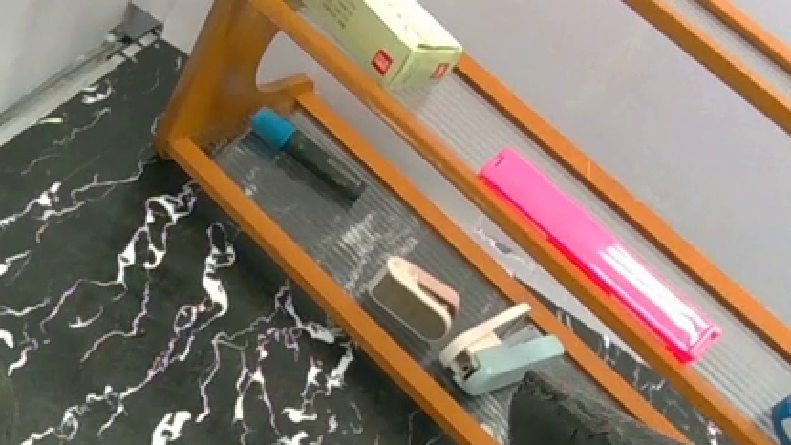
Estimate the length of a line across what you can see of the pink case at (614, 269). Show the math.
True size ≈ 15.7 cm
Edges: (491, 161), (705, 349)
Size in pixels = √((705 − 491)² + (349 − 161)²) = 285 px
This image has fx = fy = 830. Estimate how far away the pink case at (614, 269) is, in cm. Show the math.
Distance from the camera = focal length × true size / size in pixels = 830 × 15.7 / 285 = 45.7 cm
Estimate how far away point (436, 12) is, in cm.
65.7
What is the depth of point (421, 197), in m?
0.699
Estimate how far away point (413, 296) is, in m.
0.579
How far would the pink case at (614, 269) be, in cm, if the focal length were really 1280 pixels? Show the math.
Distance from the camera = focal length × true size / size in pixels = 1280 × 15.7 / 285 = 70.5 cm
